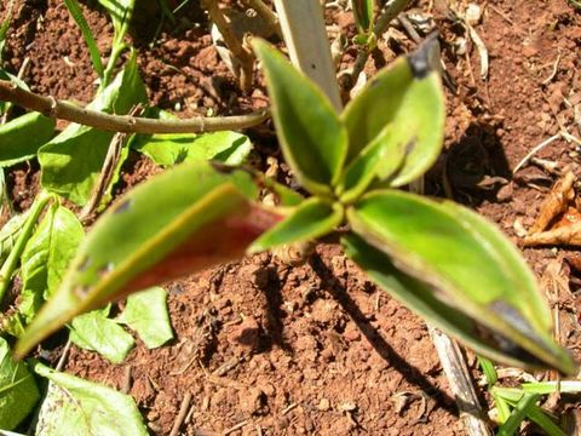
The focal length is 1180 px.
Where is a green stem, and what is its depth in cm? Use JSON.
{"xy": [111, 63], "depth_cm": 53.2}
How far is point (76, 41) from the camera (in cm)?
55.8
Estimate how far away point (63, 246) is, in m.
0.507
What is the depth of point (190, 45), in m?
0.551
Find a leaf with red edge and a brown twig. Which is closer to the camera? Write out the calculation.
Leaf with red edge: pixel (157, 240), depth ≈ 27.9 cm
Brown twig: pixel (107, 170), depth ≈ 52.0 cm
Comparison: 27.9 < 52.0
Closer to the camera: leaf with red edge
